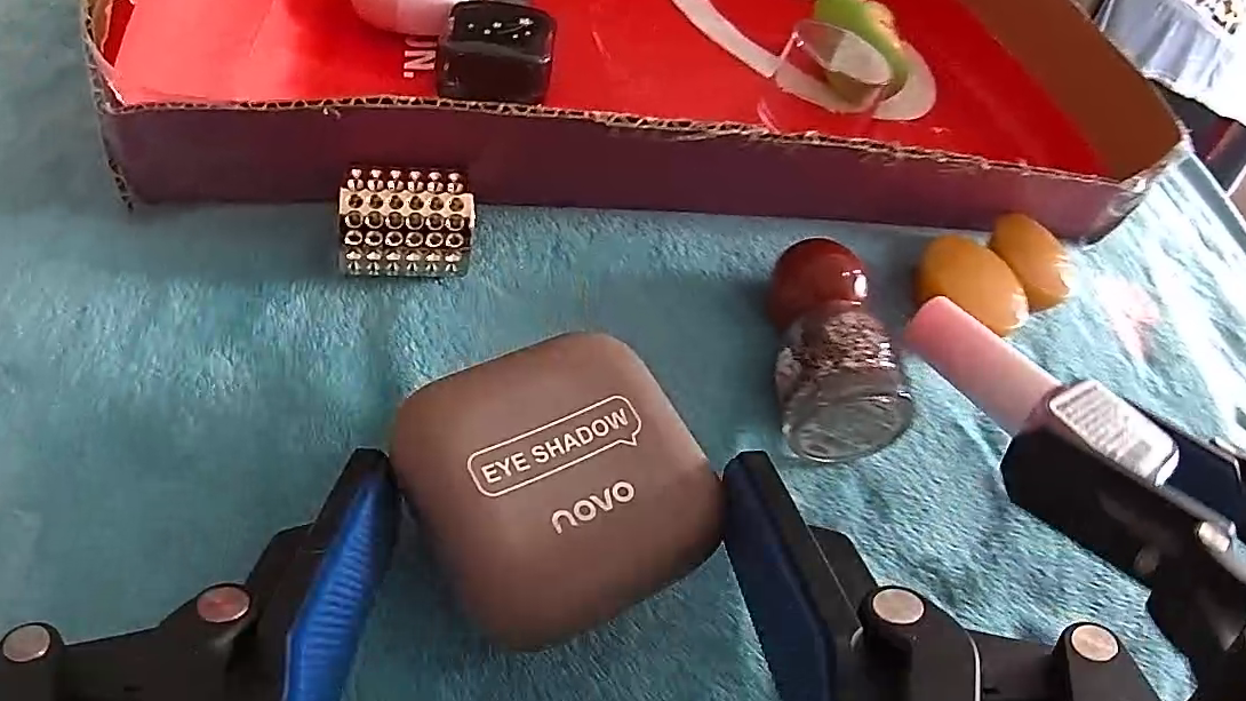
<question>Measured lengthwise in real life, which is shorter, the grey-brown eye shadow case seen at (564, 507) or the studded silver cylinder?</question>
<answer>studded silver cylinder</answer>
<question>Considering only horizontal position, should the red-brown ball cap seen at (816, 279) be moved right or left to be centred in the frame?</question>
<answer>left</answer>
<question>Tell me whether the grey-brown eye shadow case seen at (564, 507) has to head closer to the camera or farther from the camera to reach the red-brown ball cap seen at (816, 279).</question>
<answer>farther</answer>
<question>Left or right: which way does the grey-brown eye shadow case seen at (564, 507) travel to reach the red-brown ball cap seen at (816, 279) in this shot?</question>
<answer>right</answer>
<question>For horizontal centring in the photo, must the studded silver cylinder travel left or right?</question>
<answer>right</answer>
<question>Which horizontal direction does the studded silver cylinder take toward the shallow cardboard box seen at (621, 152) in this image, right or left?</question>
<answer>right</answer>
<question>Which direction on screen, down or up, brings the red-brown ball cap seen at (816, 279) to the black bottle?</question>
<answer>up</answer>
